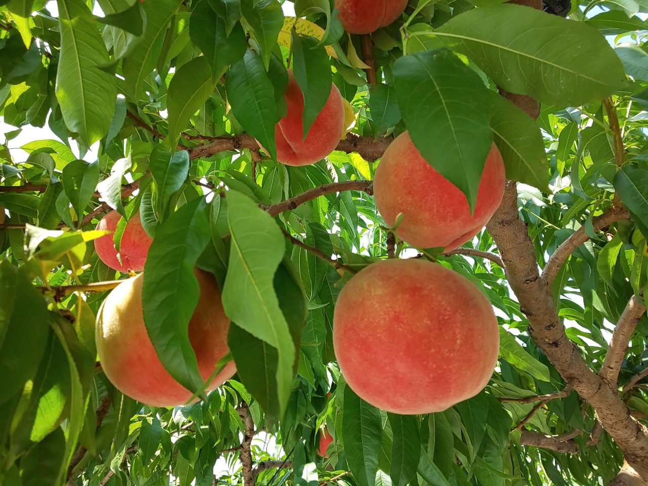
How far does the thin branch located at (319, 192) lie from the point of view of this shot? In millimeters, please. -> 503
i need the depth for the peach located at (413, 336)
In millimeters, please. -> 378
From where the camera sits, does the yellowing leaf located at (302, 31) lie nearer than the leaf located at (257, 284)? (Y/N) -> N
